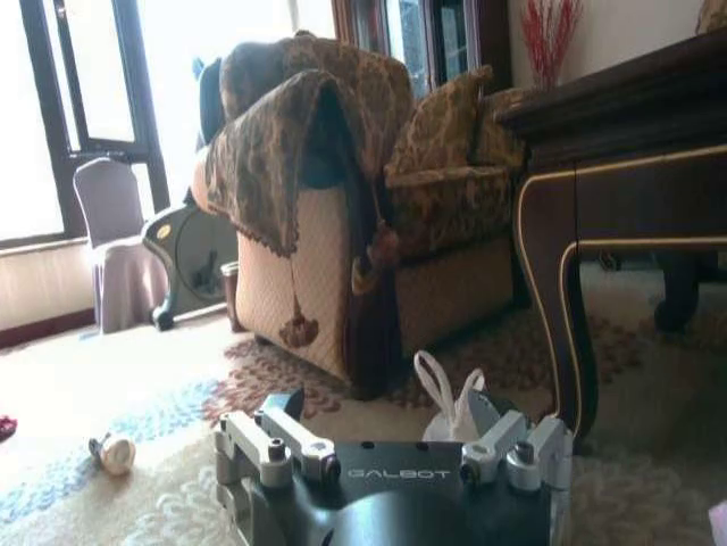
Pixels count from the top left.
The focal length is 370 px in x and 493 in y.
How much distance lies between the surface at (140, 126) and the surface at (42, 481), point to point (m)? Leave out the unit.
2.6

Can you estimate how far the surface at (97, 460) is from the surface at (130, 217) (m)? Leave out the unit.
2.2

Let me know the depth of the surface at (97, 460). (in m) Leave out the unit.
0.9

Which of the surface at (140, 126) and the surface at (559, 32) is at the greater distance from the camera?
surface at (140, 126)

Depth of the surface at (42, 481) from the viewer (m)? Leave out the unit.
0.9

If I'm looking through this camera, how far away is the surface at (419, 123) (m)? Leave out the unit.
1.6

